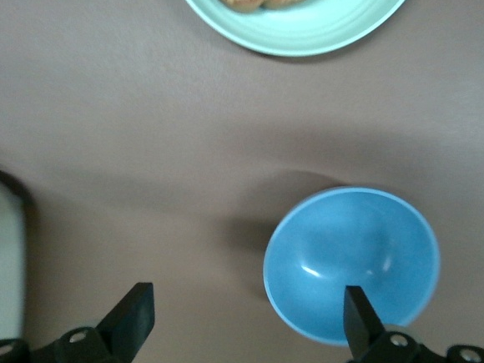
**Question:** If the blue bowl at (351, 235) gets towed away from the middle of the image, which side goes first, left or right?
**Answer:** right

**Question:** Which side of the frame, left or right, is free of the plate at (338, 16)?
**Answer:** left

